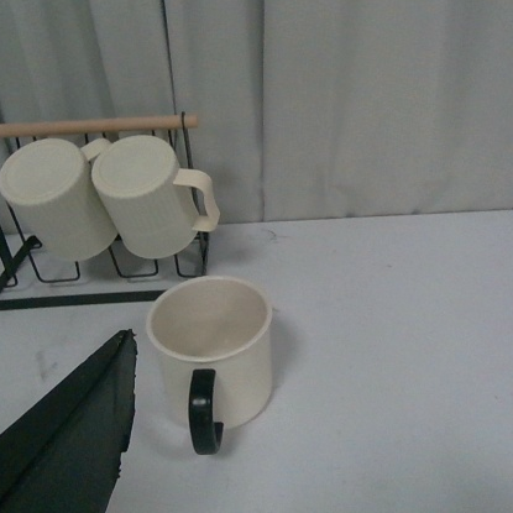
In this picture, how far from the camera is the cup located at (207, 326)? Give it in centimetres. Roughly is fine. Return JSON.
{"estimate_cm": 44}

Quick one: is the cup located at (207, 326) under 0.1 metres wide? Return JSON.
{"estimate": true}

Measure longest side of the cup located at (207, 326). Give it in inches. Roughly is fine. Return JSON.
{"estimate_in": 5}

